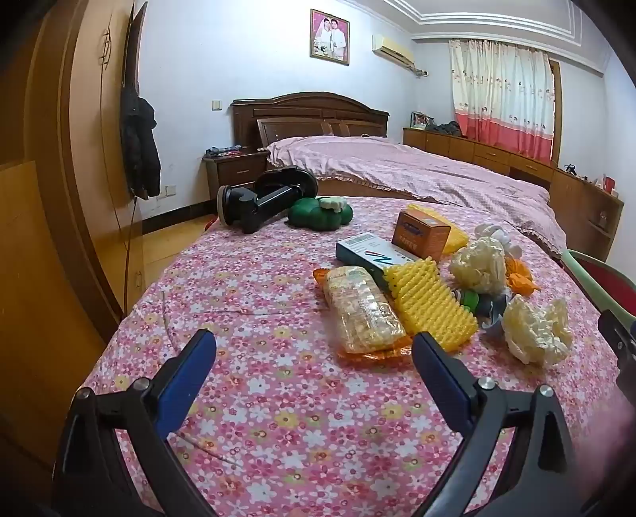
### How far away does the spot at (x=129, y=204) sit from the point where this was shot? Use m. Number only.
1.02

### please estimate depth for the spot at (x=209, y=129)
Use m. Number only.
1.67

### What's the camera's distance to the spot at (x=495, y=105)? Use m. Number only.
2.07

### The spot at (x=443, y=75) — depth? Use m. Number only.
2.50

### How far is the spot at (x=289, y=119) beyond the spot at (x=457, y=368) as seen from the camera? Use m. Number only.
1.91

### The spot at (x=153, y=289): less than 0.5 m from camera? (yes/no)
yes

